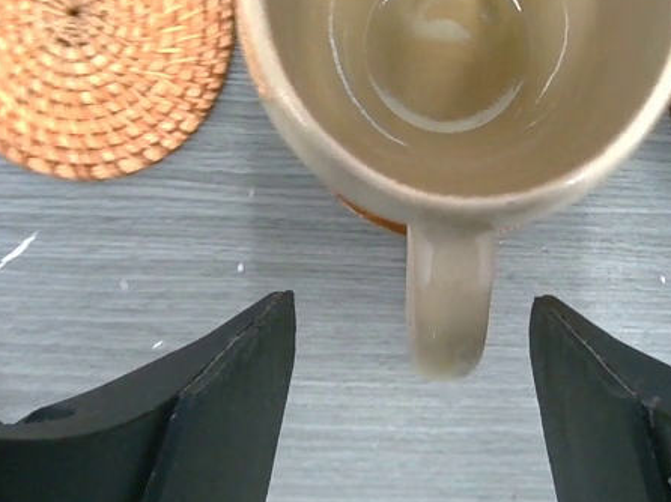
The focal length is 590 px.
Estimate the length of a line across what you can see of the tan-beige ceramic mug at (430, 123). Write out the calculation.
Physical span ~ 7.4 cm
Edges: (273, 123), (655, 123)
Apparent span = 655 - 273 = 382 px
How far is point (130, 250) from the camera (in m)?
0.21
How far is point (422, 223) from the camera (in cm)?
11.8
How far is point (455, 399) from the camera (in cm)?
21.9
